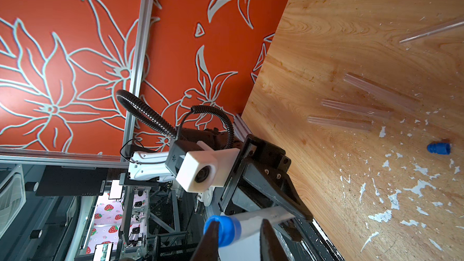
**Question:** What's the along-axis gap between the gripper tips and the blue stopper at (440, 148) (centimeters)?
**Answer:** About 15.4 cm.

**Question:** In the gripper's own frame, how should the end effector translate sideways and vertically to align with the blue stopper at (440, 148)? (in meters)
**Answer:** Right by 0.285 m / down by 0.047 m.

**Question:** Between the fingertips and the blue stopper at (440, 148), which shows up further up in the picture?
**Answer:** The blue stopper at (440, 148).

